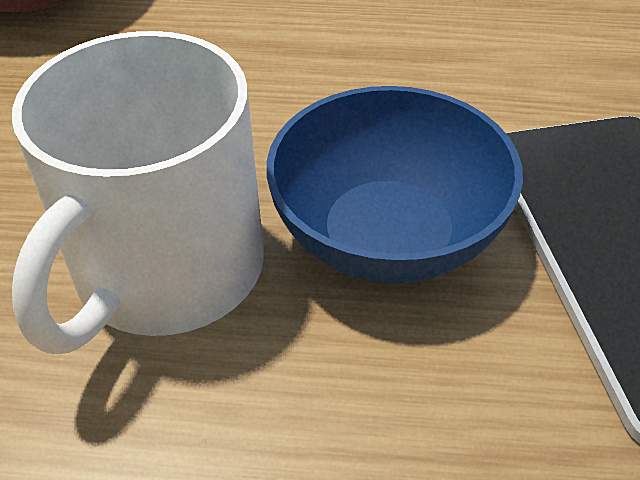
Q: Give me the range from the camera to point (111, 321). Answer in a sentence.
A: The depth is 30.0 cm.
Q: Please compare the mug located at (144, 219) and the bowl located at (393, 182) and say which is nearer to the camera. Answer in a sentence.
A: The nearer one is the mug.
Q: what depth is point (247, 137) at
Tell me briefly.
A: 27.1 cm from the camera.
Q: So how far is the mug located at (144, 219) from the bowl located at (393, 182)? Tell me briefly.
A: Roughly 13.0 cm.
Q: Looking at this photo, what's the depth of point (129, 472)? Answer in a sentence.
A: Point (129, 472) sits about 26.4 cm away.
Q: What's the length of the vector from point (631, 363) to point (223, 181)? Tell me briefly.
A: 15.4 cm or so.
Q: I want to know how far point (243, 206) is from the camera. Answer in a sentence.
A: I'd estimate 28.2 cm.
Q: Measure point (243, 206) to point (247, 137), straight line. Tell me briefly.
A: approx 2.6 cm
